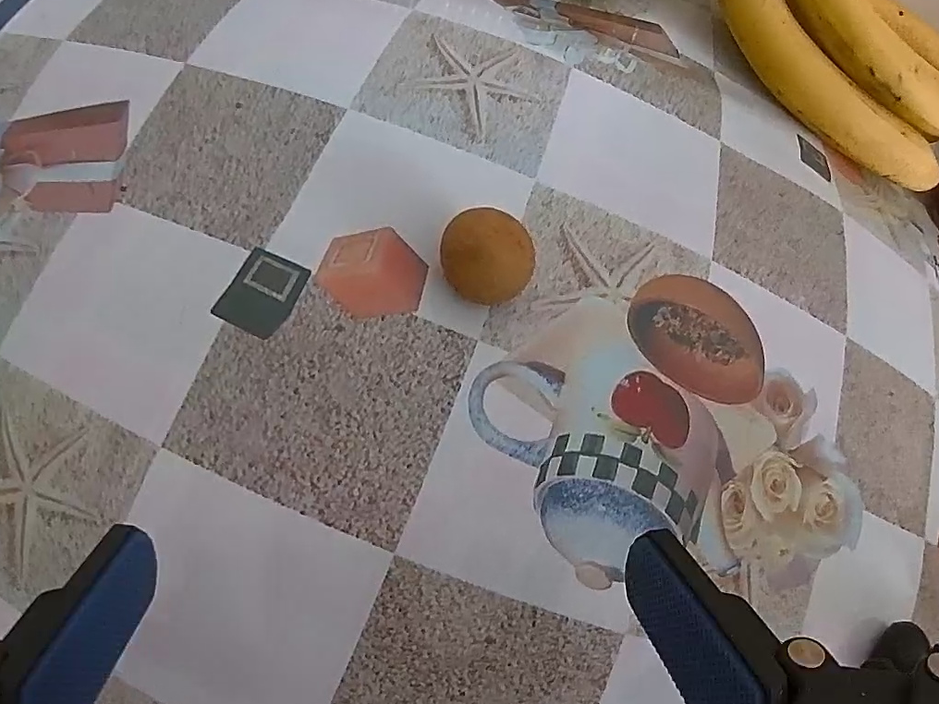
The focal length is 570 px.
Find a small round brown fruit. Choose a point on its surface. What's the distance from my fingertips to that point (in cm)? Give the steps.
Where the fingertips would meet: at (385, 511), depth: about 13.1 cm
Small round brown fruit: at (488, 265), depth: about 14.1 cm
Forward = object depth - fingertip depth = 14.1 - 13.1 = 1.0 cm
Right of the fingertips: about 2.6 cm
Down from the fingertips: about -6.0 cm
Straight-line distance = sqrt(forward^2 + right^2 + down^2) = sqrt(1.0^2 + 2.6^2 + (-6.0)^2) = 6.6 cm
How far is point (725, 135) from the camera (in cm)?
18.7
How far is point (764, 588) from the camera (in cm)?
13.2
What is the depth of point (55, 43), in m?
0.18
